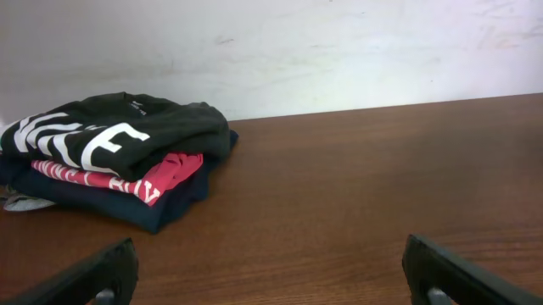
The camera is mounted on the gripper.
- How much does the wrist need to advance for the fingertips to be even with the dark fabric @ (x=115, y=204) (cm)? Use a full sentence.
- In the pointing direction, the distance still to close between the jaws and the dark fabric @ (x=115, y=204) is 19.8 cm.
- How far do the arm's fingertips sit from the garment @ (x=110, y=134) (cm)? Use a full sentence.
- Right now, the garment @ (x=110, y=134) is 29.3 cm from the gripper tips.
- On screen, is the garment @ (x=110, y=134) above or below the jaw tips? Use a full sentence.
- The garment @ (x=110, y=134) appears above the jaw tips in the photo.
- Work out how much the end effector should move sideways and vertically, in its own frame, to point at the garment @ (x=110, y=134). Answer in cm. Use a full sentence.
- Aligning the claw with the garment @ (x=110, y=134) in the gripper frame takes 18.6 cm to the left and 4.7 cm down.
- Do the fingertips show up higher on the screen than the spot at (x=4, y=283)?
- Yes.
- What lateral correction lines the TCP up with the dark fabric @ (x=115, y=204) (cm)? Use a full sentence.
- Lining my fingers up with the dark fabric @ (x=115, y=204) takes a sideways move of 18.9 cm to the left.
